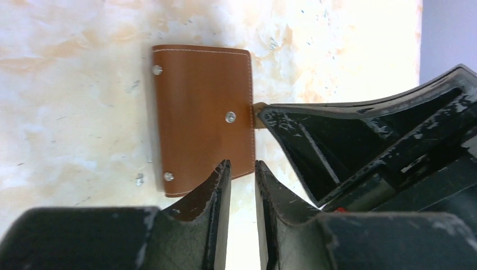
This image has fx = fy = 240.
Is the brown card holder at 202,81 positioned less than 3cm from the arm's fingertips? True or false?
false
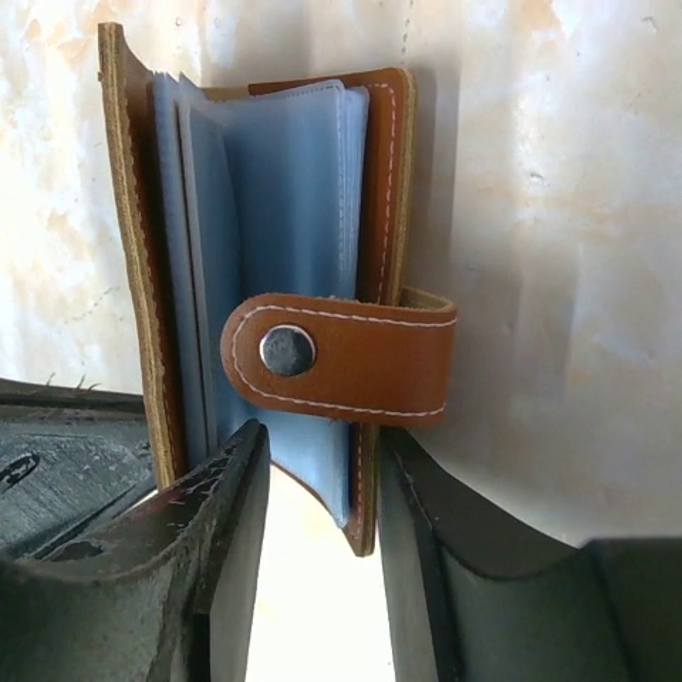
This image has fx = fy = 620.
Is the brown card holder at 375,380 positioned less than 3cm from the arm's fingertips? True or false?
false
